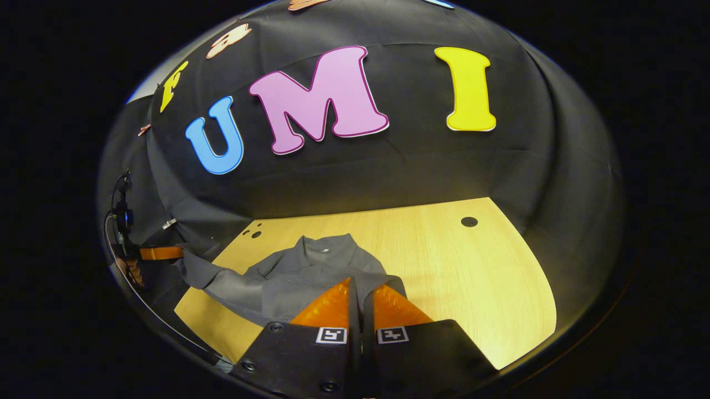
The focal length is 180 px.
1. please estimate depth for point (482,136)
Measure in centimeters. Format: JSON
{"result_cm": 37.3}
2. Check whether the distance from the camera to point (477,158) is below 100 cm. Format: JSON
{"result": true}
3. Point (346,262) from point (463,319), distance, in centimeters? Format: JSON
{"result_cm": 33.2}
